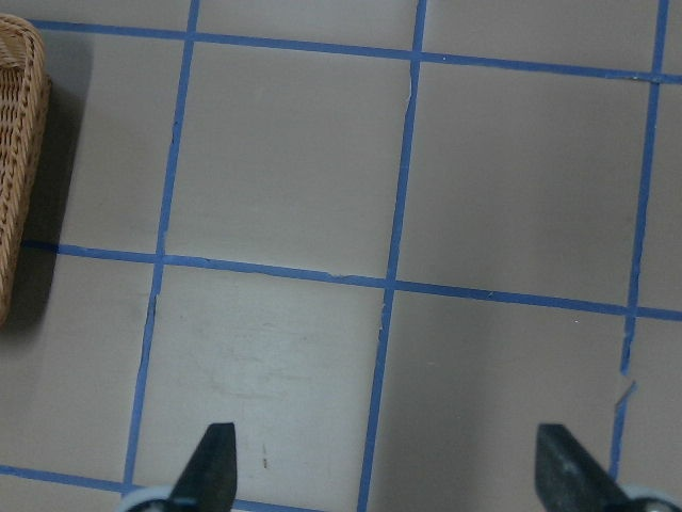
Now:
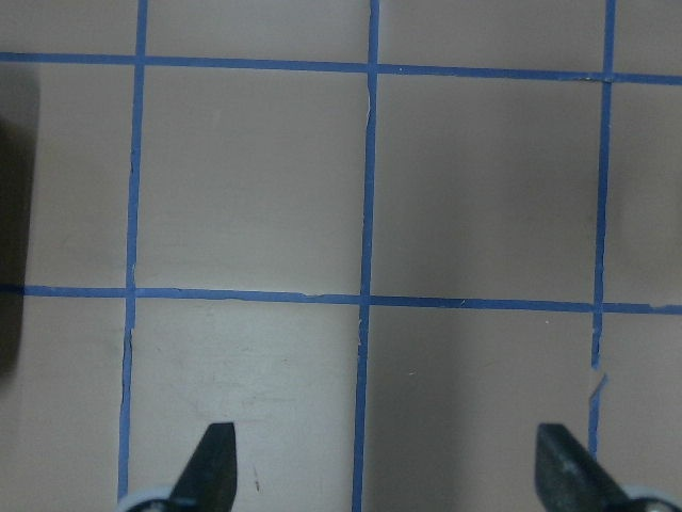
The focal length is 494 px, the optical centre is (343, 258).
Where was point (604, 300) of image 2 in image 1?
[639, 304]
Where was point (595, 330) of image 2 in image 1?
[626, 334]
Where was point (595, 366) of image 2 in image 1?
[624, 372]
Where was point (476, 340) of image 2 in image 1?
[502, 335]
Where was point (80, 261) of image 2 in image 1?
[114, 225]
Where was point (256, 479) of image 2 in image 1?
[264, 456]
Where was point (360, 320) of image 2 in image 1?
[384, 304]
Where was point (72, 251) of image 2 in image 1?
[108, 214]
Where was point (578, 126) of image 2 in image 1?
[620, 125]
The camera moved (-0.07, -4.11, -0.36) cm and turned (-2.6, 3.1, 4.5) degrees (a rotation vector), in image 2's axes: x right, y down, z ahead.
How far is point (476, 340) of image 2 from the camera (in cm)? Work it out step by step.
Match in image 1: (502, 335)
Lens distortion: small
With the camera's turn undone = (502, 335) rotated by (2.6, -3.1, -4.5) degrees = (477, 300)
Disparity in y = 300 - 340 = -40 px
Pixels from centre = 300 - 258 = 42 px
Depth = (focal length * move down - pixels from centre * move ahead) / disparity = (494 * (-4.11) - 42 * (-0.36)) / (-40) = (-2030.34 - (-15.12)) / (-40) = -2015.22 / (-40) = 50.4 cm
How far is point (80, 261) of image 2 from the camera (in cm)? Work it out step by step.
Match in image 1: (114, 225)
Lens distortion: small
With the camera's turn undone = (114, 225) rotated by (2.6, -3.1, -4.5) degrees = (77, 221)
Disparity in y = 221 - 261 = -40 px
Pixels from centre = 221 - 258 = -37 px
Depth = (focal length * move down - pixels from centre * move ahead) / disparity = (494 * (-4.11) - (-37) * (-0.36)) / (-40) = (-2030.34 - 13.32) / (-40) = -2043.66 / (-40) = 51.1 cm
